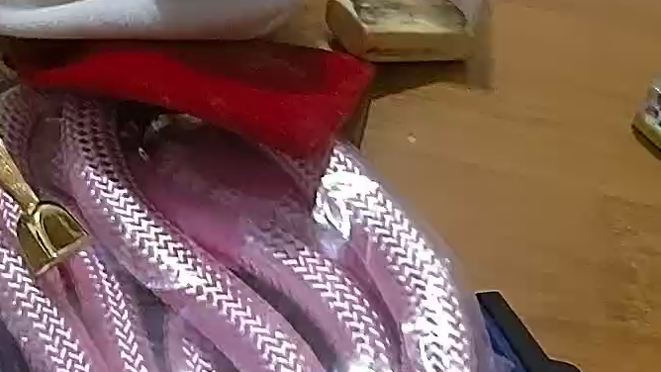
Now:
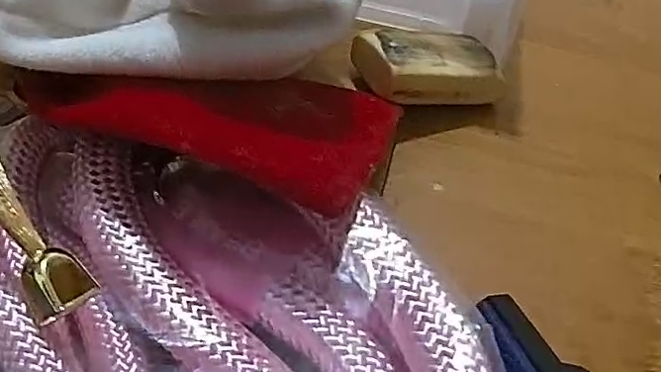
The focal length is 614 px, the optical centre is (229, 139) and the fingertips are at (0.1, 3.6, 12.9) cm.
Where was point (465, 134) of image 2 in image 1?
[437, 89]
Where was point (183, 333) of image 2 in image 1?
[170, 277]
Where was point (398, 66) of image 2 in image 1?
[369, 25]
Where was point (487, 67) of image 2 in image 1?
[457, 25]
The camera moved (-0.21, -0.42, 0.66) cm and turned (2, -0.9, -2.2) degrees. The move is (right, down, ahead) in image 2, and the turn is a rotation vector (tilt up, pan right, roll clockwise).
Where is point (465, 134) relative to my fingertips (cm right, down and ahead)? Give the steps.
In image 1: (437, 89)
Lens distortion: too large to triangulate
Depth by eye ~ 15.3 cm
Right of the camera ~ 6.2 cm
Down from the camera ~ -0.2 cm
From the fingertips = (right, down, depth) - fingertips = (6.2, -0.2, 15.3) - (0.1, 3.6, 12.9) = (6.1, -3.8, 2.4) cm
Is that point where the fingertips would close? no
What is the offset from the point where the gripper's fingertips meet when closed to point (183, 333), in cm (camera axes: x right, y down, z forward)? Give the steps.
In image 1: (170, 277)
Lens distortion: too large to triangulate
Depth by eye ~ 8.8 cm
Right of the camera = (x - centre x) * depth / focal length = (183 - 229) * 8.8 / 614 = -0.7 cm
Down from the camera = (y - centre y) * depth / focal length = (333 - 139) * 8.8 / 614 = 2.8 cm
From the fingertips = (right, down, depth) - fingertips = (-0.7, 2.8, 8.8) - (0.1, 3.6, 12.9) = (-0.8, -0.8, -4.1) cm
Is that point where the fingertips would close? no
